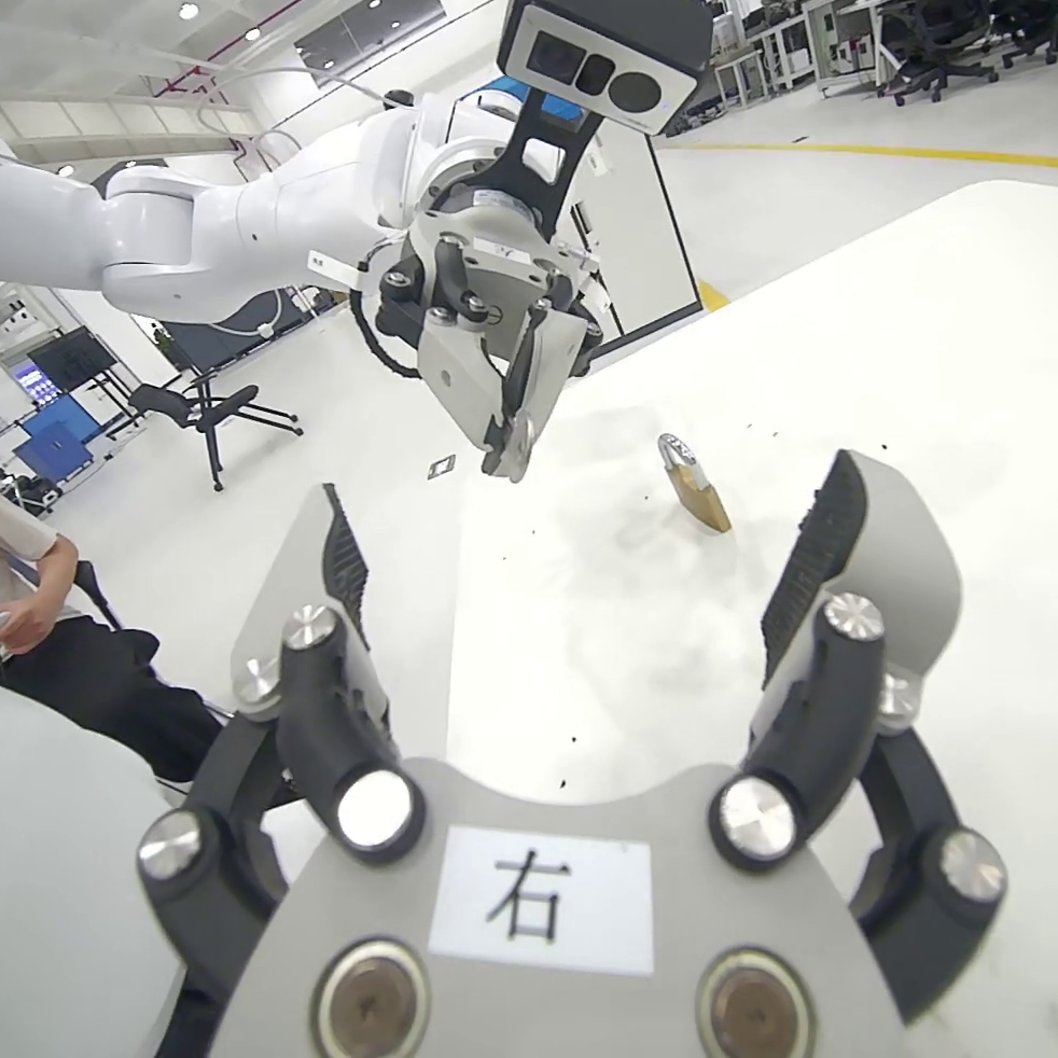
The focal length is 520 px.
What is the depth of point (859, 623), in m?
0.075
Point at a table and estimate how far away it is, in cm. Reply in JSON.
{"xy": [1034, 406], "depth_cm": 25.7}
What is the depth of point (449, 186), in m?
0.245
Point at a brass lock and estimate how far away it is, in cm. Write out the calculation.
Pixel: (695, 488)
Endpoints: (660, 434), (720, 532)
Span in the image = √((720 − 660)² + (532 − 434)²) = 115 px
True span ≈ 6.8 cm
Distance = focal length × true span ÷ span in the image = 520 × 6.8 ÷ 115 = 30.7 cm
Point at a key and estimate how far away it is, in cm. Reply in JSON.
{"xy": [517, 439], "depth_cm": 16.3}
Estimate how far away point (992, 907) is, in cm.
5.5
